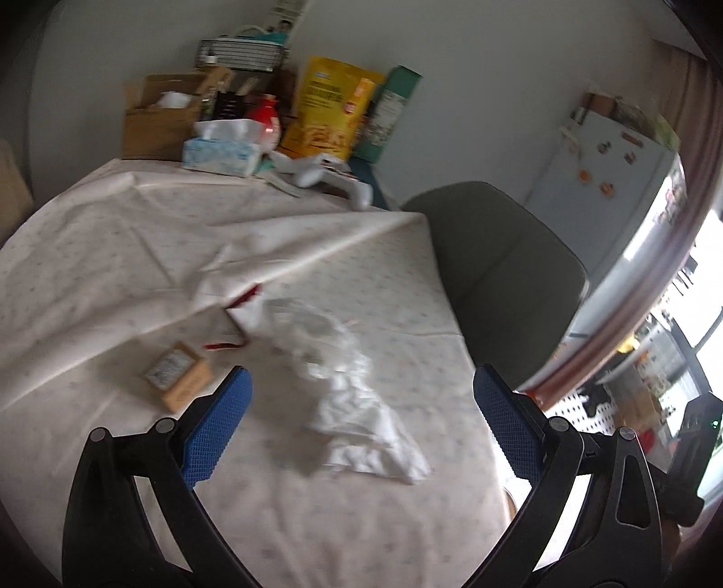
Straight-line distance, the surface at x=528, y=323 to the surface at x=237, y=447: 47.8 centimeters.
The camera's distance to the surface at x=395, y=359 comes out to 28.2 centimeters.
As for the surface at x=223, y=83 and the surface at x=465, y=454, the farther away is the surface at x=223, y=83.
Measured from the camera, the surface at x=237, y=447 is 16.2 centimeters away.
